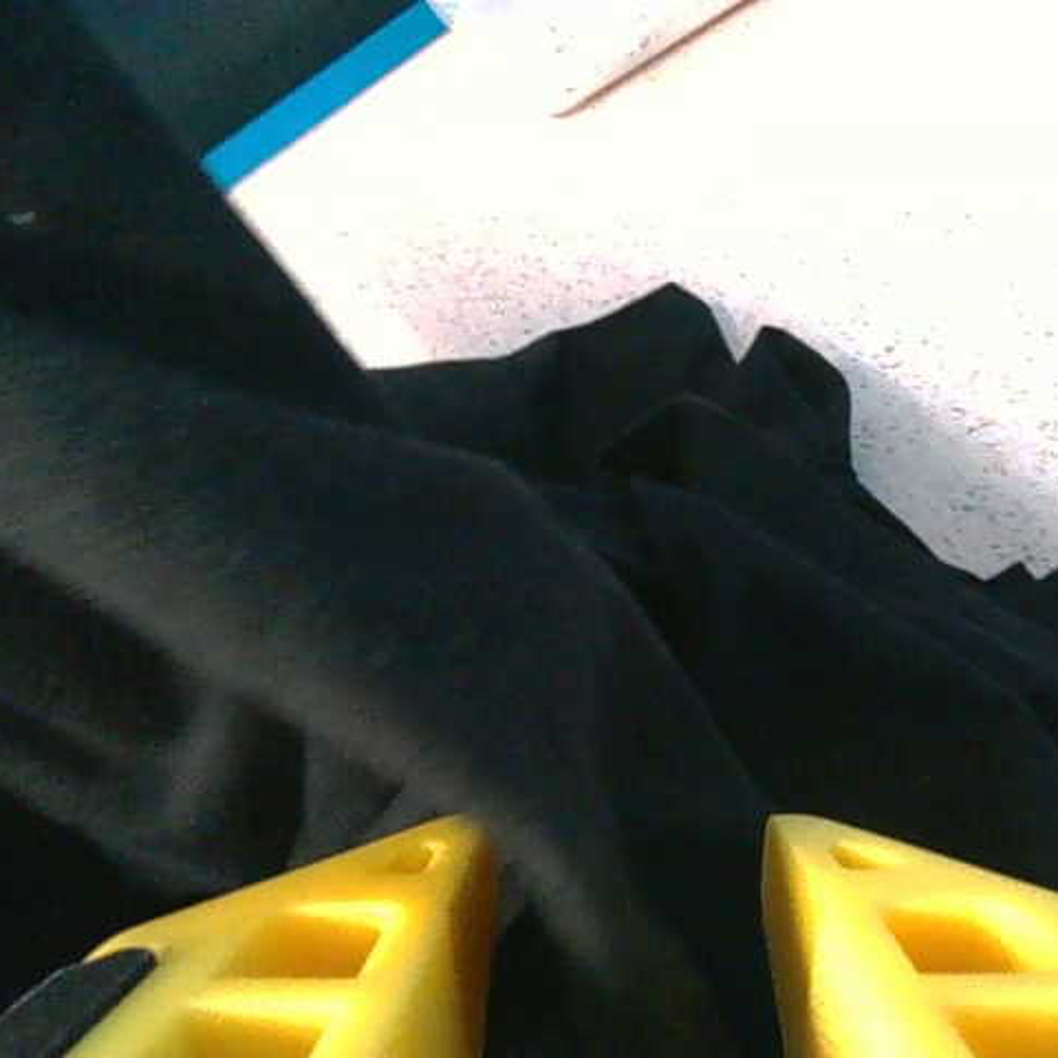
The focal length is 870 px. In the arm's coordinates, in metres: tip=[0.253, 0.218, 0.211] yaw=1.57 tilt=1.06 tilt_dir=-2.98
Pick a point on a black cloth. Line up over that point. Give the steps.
Black cloth: at (263, 605)
Spot straight below the gripper: (628, 858)
Offset right in the picture ≈ -0.025 m
Offset up in the picture ≈ 0.017 m
Picture right, in the arm's axes = (cos(yaw), sin(yaw)) = (cos(1.57), sin(1.57)) = (0.001, 1.000)
Picture up, in the arm's axes = (-sin(yaw), cos(yaw)) = (-1.000, 0.001)
Move = offset right * picture right + offset up * picture up = -0.025 * (0.001, 1.000) + 0.017 * (-1.000, 0.001) = (-0.017, -0.025) m
Goal = tip + move = (0.253, 0.218) + (-0.017, -0.025) = (0.236, 0.193) m
Distance to move = sqrt((-0.017)^2 + (-0.025)^2) = 0.030 m
Already lined up (within 0.02 m)? 0.030 >= 0.02, so no
